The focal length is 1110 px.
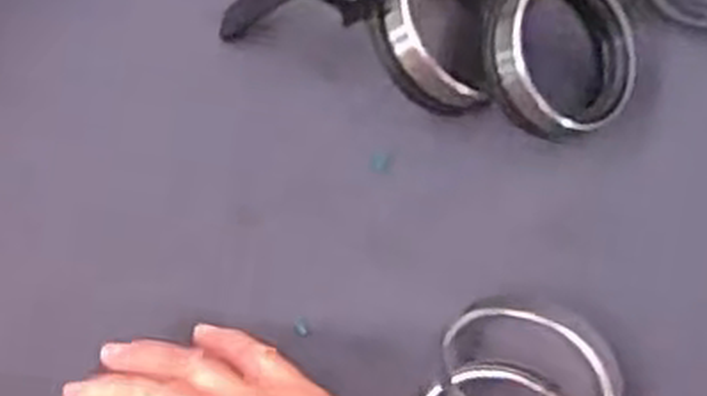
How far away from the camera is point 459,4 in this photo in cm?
54.2

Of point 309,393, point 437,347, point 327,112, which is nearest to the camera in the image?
point 309,393

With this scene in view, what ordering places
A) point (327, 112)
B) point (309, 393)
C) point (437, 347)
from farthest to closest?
1. point (327, 112)
2. point (437, 347)
3. point (309, 393)

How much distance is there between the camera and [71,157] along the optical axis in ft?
1.609

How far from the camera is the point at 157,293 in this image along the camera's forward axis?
463 millimetres

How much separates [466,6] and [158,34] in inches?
5.80

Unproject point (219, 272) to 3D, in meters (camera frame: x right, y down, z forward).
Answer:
(-0.057, 0.032, 0.469)

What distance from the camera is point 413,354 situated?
45.2cm

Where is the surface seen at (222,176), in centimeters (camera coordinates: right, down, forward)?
(-5.8, -1.0, 49.1)

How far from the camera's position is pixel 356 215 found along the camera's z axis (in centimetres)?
48.2

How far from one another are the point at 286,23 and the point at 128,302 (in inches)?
6.18

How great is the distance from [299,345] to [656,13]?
24.8 centimetres

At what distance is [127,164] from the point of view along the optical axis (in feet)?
1.612

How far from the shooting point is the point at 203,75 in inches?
20.32

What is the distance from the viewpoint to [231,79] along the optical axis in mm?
515

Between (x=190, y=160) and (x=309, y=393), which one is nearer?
(x=309, y=393)

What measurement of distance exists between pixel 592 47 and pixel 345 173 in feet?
0.413

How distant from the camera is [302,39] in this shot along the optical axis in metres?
0.526

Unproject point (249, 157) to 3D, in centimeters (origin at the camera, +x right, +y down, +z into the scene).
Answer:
(-4.7, -1.8, 49.6)

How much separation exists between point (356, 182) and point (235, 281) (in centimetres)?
7.0

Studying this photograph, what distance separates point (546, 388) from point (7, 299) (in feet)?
0.739

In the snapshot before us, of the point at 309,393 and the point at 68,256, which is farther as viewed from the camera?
the point at 68,256

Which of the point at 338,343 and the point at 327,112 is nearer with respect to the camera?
the point at 338,343
